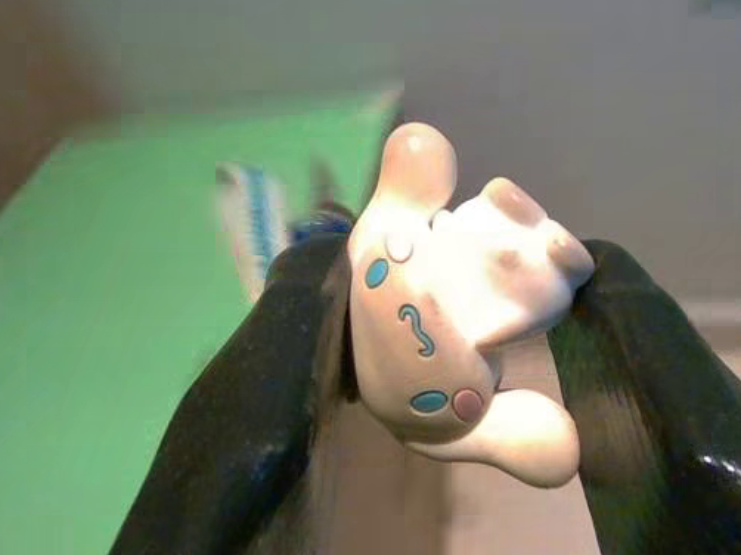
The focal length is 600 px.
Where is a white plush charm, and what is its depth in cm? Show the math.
Pixel: (471, 281)
Endpoints: (351, 295), (562, 311)
Span in the image = √((562 - 351)² + (311 - 295)²) = 212 px
Actual span ≈ 2.8 cm
Depth = focal length · actual span / span in the image = 600 · 2.8 / 212 = 7.9 cm
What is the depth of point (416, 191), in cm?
8.7
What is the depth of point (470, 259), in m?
0.078
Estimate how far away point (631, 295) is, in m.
0.074
